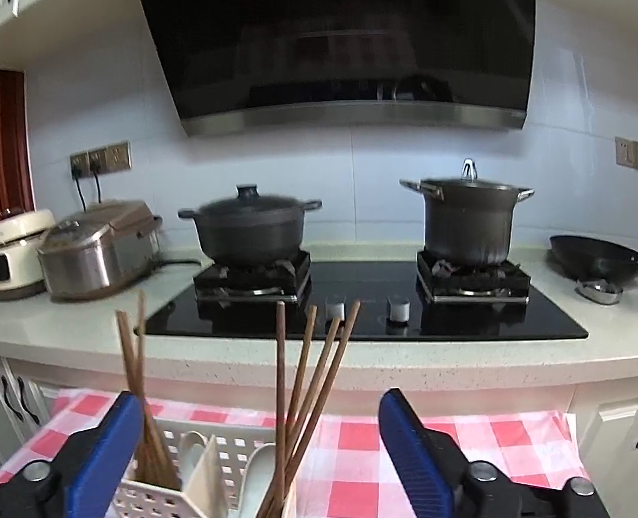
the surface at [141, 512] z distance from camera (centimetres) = 21.6
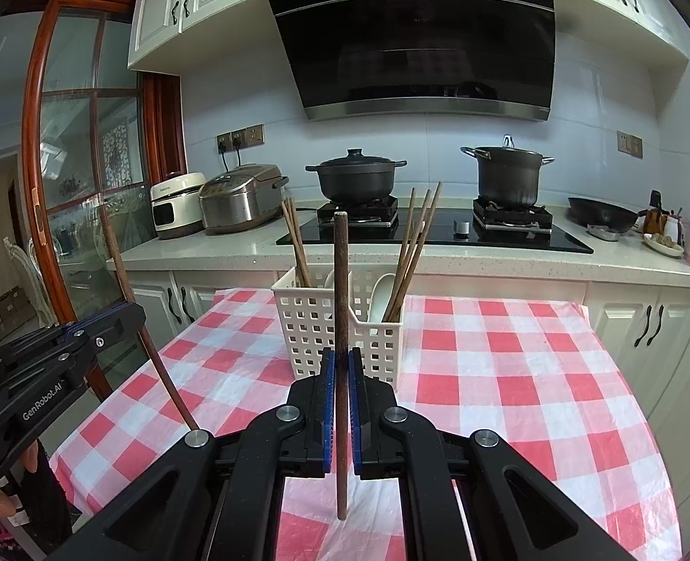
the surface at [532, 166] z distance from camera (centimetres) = 62.2
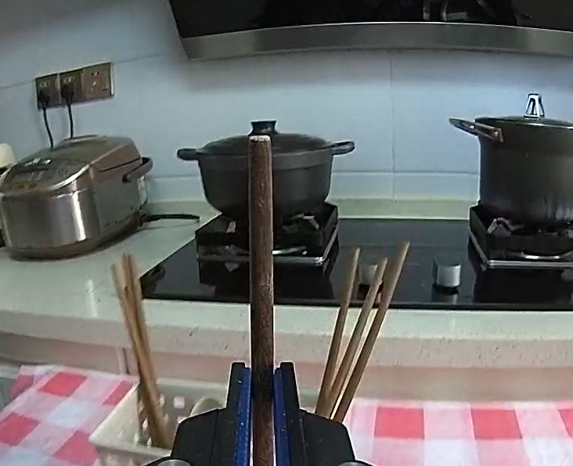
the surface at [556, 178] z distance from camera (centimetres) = 65.8
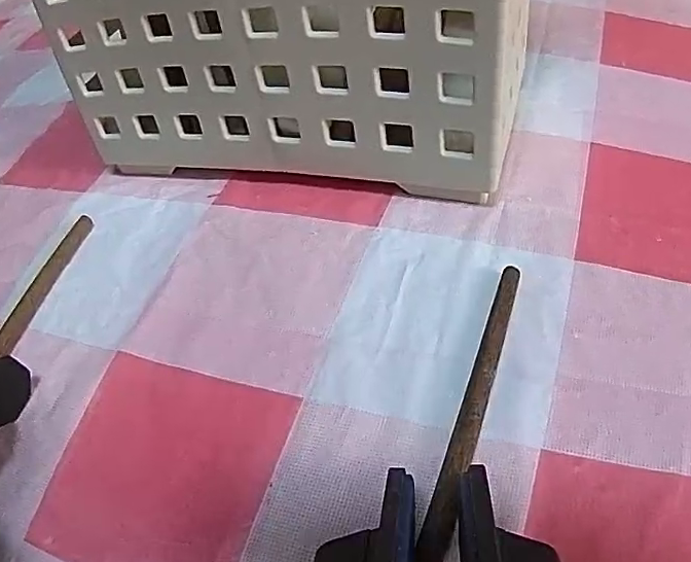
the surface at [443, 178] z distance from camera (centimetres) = 18.1
